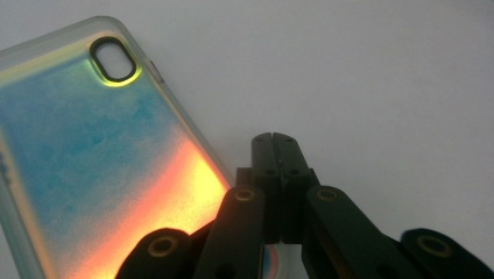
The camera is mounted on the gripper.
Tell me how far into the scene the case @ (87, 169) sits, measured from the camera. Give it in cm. Maybe 8.3 cm.
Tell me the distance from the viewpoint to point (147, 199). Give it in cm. About 8.6 cm from the camera.
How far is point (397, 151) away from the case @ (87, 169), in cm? approx 13.3 cm
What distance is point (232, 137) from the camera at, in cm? Maybe 11.8 cm.
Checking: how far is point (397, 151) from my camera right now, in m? Point (397, 151) sits about 0.124 m away.
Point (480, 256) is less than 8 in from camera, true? yes
